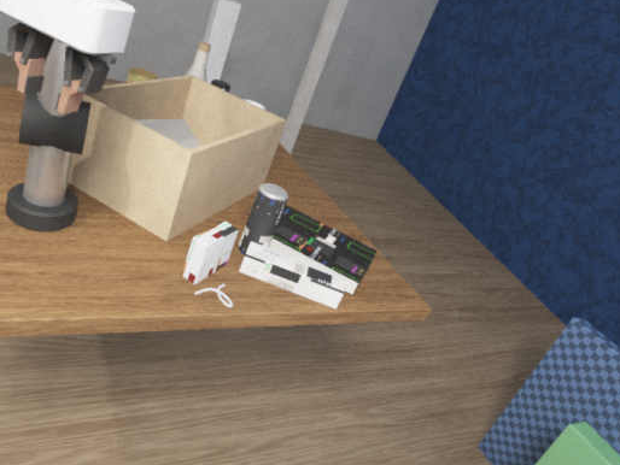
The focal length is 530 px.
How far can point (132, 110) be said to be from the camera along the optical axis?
1040 millimetres

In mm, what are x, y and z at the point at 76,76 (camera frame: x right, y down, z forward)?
(-206, -138, 446)

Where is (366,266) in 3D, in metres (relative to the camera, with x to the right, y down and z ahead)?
(0.104, 0.064, 1.020)

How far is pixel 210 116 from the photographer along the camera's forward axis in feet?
3.96

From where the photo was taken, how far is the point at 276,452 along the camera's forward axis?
1758mm

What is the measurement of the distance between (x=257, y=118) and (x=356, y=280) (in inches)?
17.37

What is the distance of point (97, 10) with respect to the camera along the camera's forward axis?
398 mm

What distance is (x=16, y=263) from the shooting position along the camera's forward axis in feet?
2.34

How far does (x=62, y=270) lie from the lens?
2.421 feet

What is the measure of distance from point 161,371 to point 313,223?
104.9cm

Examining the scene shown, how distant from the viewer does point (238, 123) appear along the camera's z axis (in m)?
1.19

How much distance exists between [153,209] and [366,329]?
1.79 meters

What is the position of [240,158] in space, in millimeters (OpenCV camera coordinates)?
(-135, -145, 1018)

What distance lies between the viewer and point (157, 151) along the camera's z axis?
2.767 ft

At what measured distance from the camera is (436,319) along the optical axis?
2.84 meters
